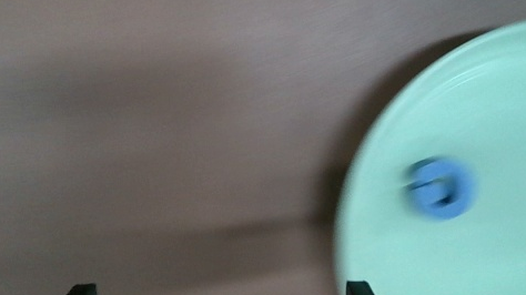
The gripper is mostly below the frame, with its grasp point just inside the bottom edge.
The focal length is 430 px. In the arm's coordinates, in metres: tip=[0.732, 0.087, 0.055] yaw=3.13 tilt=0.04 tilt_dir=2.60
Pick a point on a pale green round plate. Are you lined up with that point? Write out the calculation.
Pale green round plate: pixel (499, 278)
Where the gripper would land: (223, 235)
Gap right in the image ≈ 0.143 m
Gap up in the image ≈ -0.025 m
Image right, in the arm's axes = (cos(yaw), sin(yaw)) = (cos(3.13), sin(3.13)) = (-1.000, 0.012)
Image up, in the arm's axes = (-sin(yaw), cos(yaw)) = (-0.012, -1.000)
Move = gap right * image right + gap up * image up = 0.143 * (-1.000, 0.012) + (-0.025) * (-0.012, -1.000) = (-0.143, 0.027) m
Goal = tip + move = (0.732, 0.087) + (-0.143, 0.027) = (0.589, 0.114) m
Distance to move = sqrt((-0.143)^2 + 0.027^2) = 0.146 m
Lined up (within 0.02 m)? 0.146 >= 0.02, so no
